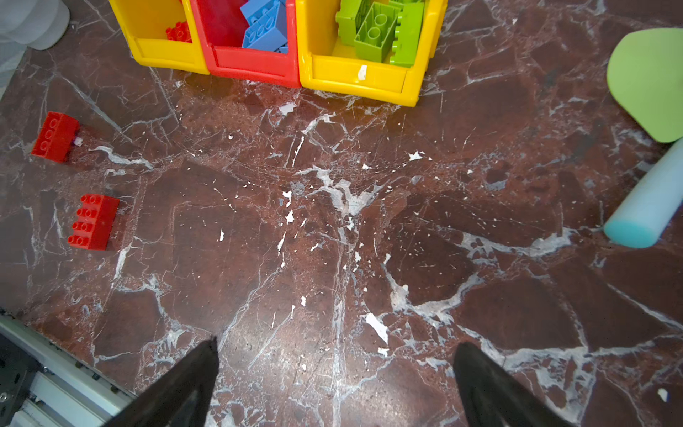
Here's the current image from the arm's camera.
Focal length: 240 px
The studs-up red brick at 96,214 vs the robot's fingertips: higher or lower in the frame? higher
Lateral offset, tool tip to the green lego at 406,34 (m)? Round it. right: 0.08 m
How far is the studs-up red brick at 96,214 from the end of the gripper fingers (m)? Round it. roughly 0.36 m
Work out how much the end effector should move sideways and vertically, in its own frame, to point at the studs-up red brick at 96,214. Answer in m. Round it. left: 0.29 m / down: 0.04 m
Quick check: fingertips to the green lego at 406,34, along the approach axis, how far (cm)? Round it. roughly 22 cm
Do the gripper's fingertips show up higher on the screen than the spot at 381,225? no
